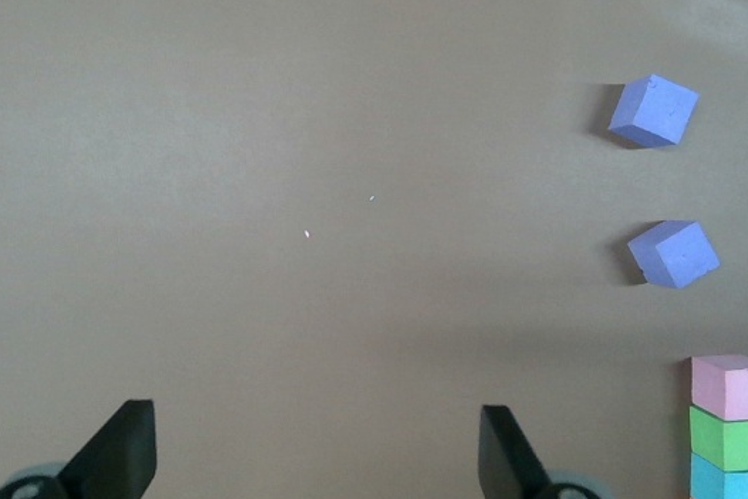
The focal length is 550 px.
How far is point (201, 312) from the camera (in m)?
0.672
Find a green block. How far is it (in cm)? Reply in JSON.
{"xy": [735, 445], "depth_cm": 63.6}
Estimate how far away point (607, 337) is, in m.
0.690
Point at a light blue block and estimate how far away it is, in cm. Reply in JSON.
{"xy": [741, 496], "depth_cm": 63.9}
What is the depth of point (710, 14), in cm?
68.3
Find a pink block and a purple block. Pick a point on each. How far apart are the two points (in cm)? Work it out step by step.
Pink block: at (735, 388), depth: about 63.0 cm
Purple block: at (656, 105), depth: about 61.9 cm
Gap across the image: about 33.9 cm
Depth gap = 63.0 - 61.9 = 1.1 cm
Straight-line distance = sqrt(gap across the image^2 + depth gap^2) = sqrt(33.9^2 + 1.1^2) = 33.9 cm
